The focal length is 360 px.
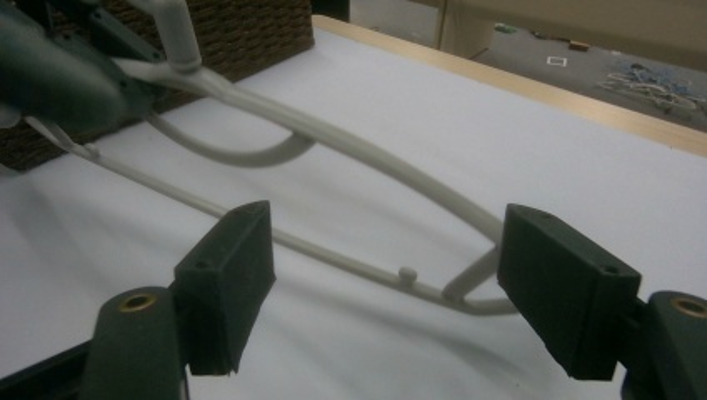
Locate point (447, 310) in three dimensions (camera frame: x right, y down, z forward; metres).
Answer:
(0.058, 0.066, 0.218)

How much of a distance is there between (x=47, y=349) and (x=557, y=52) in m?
2.503

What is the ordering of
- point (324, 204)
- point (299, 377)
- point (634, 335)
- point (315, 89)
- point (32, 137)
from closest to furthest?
point (634, 335)
point (299, 377)
point (324, 204)
point (32, 137)
point (315, 89)

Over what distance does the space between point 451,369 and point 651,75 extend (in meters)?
2.309

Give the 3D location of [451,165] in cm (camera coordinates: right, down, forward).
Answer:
(8.7, -3.1, 31.8)

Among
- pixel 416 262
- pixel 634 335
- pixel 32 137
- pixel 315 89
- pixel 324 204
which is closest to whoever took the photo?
pixel 634 335

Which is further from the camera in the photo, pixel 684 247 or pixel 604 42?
pixel 604 42

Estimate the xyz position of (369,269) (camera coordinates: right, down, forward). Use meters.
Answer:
(0.012, 0.045, 0.241)

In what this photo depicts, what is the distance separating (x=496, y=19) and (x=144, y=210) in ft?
5.536

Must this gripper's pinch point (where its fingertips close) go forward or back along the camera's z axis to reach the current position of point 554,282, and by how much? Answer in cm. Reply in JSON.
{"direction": "back", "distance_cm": 3.1}

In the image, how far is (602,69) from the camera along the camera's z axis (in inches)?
74.99

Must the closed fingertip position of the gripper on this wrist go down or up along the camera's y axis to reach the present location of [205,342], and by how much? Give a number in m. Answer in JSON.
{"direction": "down", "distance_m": 0.019}

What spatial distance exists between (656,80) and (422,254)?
2.208 metres

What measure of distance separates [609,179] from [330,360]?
273mm

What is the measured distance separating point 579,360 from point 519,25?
174.9 centimetres

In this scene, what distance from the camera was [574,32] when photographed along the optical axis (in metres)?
1.381

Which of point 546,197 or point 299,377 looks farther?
point 546,197

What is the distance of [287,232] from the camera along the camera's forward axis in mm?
266

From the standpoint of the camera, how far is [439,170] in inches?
12.38

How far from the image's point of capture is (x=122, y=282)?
23.5cm

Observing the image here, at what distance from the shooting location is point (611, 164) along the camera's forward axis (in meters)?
0.317

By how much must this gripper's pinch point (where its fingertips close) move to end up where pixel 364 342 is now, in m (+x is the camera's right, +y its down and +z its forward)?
(-0.002, 0.072, 0.092)

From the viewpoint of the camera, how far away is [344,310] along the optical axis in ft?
0.719

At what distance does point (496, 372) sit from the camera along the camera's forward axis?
19.2 centimetres

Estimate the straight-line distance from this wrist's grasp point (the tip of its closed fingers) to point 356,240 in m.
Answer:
0.149

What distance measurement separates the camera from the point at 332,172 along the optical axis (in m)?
0.313

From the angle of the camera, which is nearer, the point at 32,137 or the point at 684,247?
the point at 684,247
